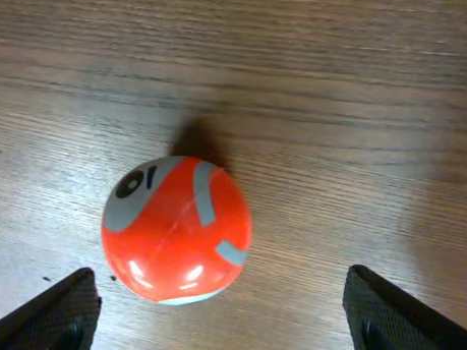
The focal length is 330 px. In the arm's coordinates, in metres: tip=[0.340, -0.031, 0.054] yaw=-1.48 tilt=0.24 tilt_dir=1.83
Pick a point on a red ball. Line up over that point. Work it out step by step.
Red ball: pixel (177, 214)
Where the gripper would land: (242, 217)
Error right in the image ≈ -0.020 m
Error up in the image ≈ 0.007 m
Image right, in the arm's axes = (cos(yaw), sin(yaw)) = (cos(-1.48), sin(-1.48)) = (0.091, -0.996)
Image up, in the arm's axes = (-sin(yaw), cos(yaw)) = (0.996, 0.091)
Move = error right · image right + error up · image up = -0.020 · (0.091, -0.996) + 0.007 · (0.996, 0.091) = (0.005, 0.021) m
Target = tip + move = (0.340, -0.031) + (0.005, 0.021) = (0.345, -0.010) m
Length of the move = √(0.005² + 0.021²) = 0.022 m
Lined up already (within 0.02 m)? 0.022 ≥ 0.02, so no
